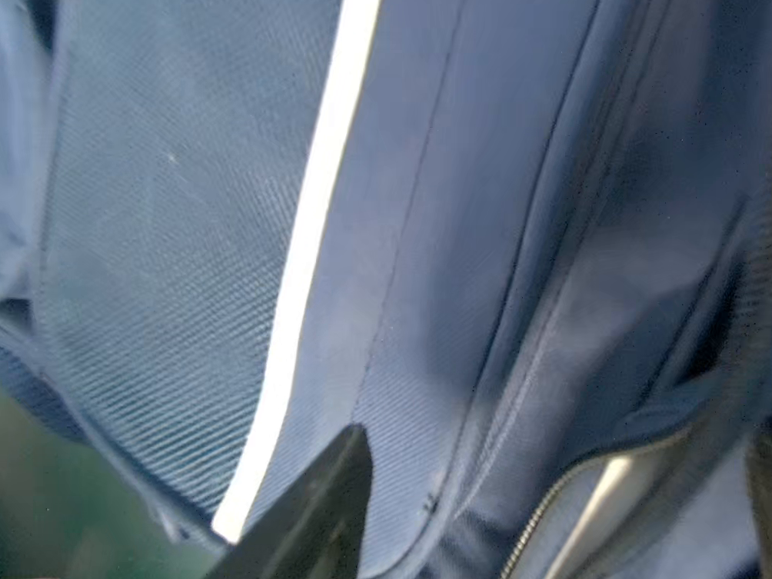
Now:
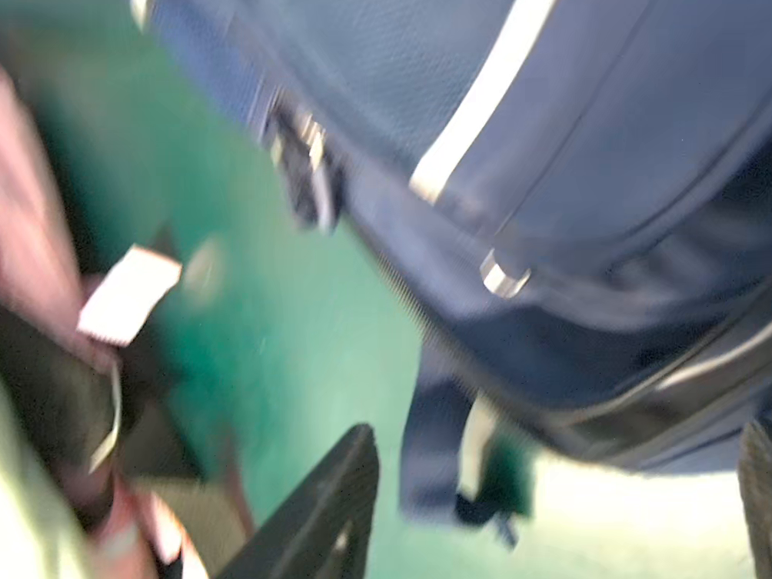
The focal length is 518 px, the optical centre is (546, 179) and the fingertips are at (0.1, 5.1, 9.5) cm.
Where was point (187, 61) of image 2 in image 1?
[15, 392]
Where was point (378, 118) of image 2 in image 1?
[175, 473]
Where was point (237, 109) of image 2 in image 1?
[71, 434]
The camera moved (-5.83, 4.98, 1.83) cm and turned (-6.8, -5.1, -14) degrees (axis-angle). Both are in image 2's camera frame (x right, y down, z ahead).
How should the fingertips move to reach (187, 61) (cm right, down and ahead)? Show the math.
Match in image 1: (15, 392)
Lens distortion: small, but non-square pixels can throw off triangulation
Depth ≈ 21.8 cm
Right of the camera ≈ -15.2 cm
Down from the camera ≈ -4.6 cm
Offset = (right, down, depth) − fingertips = (-15.2, -4.6, 21.8) − (0.1, 5.1, 9.5) = (-15.3, -9.7, 12.3) cm
Between the fingers? no
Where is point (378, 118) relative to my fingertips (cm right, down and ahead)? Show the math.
Match in image 1: (175, 473)
Lens distortion: small, but non-square pixels can throw off triangulation
Depth ≈ 14.5 cm
Right of the camera = (x − centre x) × depth ÷ focal length = (378 − 546) × 14.5 ÷ 518 = -4.7 cm
Down from the camera = (y − centre y) × depth ÷ focal length = (118 − 179) × 14.5 ÷ 518 = -1.7 cm
Offset = (right, down, depth) − fingertips = (-4.7, -1.7, 14.5) − (0.1, 5.1, 9.5) = (-4.8, -6.8, 5.0) cm
Between the fingers? no
